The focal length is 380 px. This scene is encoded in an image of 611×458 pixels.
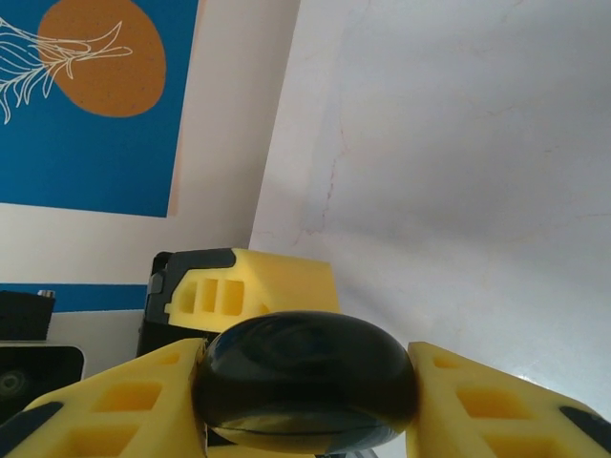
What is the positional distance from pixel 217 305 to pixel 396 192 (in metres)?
0.254

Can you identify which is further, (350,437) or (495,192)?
(495,192)

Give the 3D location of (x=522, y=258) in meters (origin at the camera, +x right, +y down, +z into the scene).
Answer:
(0.139, 0.019, 0.234)

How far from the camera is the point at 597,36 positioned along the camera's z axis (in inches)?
8.21

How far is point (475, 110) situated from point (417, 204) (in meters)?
0.084

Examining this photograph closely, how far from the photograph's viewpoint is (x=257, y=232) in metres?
0.606

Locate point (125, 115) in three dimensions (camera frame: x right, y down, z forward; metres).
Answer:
(-0.261, -0.165, 0.548)

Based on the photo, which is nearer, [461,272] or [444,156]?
[461,272]

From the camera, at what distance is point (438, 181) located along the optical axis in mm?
297

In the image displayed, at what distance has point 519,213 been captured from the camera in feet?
0.781

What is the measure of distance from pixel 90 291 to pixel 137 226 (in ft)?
0.428

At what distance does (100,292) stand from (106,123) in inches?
10.65

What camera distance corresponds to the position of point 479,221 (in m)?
0.262

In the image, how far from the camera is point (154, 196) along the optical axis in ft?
1.969

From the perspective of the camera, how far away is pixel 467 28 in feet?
0.932

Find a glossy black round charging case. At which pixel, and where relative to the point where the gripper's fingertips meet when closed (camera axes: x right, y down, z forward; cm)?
(305, 382), offset (-0.1, -0.5, -2.4)

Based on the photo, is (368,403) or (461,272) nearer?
(368,403)

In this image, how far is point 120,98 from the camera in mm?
539
